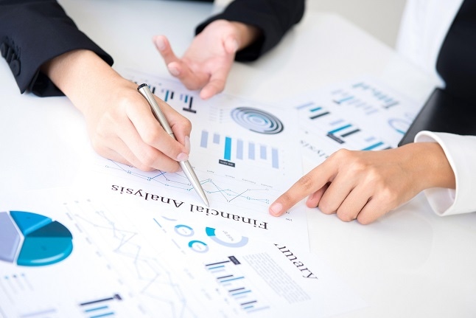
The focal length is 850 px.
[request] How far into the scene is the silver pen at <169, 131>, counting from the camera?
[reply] 0.80 m
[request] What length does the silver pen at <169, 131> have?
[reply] 0.13 m
